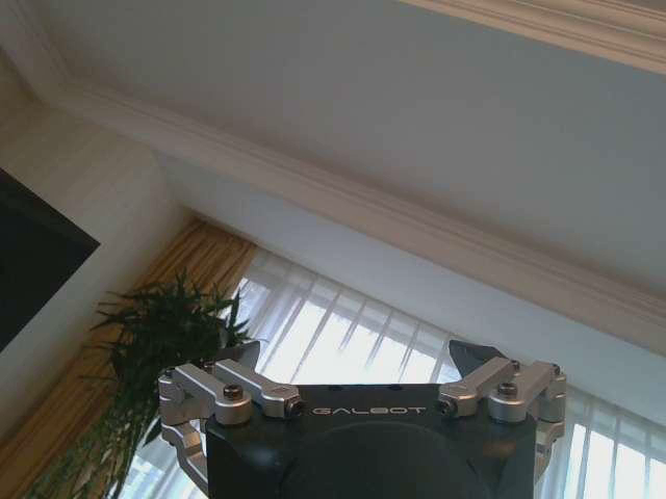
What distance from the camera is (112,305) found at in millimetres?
2353

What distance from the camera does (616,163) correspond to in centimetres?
137.4

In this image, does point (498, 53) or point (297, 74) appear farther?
point (297, 74)

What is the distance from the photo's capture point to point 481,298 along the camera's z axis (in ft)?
6.504

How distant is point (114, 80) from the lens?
7.512 ft

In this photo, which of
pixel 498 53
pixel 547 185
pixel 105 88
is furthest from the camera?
pixel 105 88

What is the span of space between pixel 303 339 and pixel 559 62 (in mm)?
1990

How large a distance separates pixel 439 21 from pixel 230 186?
1346 millimetres

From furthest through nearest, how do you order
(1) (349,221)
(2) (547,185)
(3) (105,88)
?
(3) (105,88)
(1) (349,221)
(2) (547,185)

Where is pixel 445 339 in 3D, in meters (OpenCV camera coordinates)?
(0.699, 0.540, 2.591)

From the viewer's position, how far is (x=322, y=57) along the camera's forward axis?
5.082 ft

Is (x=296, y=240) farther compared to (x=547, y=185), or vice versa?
(x=296, y=240)

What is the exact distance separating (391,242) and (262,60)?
97.4 cm

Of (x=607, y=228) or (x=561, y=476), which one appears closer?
(x=607, y=228)

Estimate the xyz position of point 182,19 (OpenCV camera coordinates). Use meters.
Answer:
(-0.638, -0.982, 1.698)

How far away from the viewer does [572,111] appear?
1290 mm

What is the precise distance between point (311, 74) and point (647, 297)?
5.683 feet

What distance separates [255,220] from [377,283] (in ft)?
2.630

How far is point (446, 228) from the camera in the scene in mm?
1957

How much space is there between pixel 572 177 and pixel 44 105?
9.021 feet

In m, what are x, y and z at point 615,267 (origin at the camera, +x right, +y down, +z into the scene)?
(1.218, 0.059, 1.770)

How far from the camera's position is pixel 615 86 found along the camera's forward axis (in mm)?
1171

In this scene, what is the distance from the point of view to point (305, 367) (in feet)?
8.232
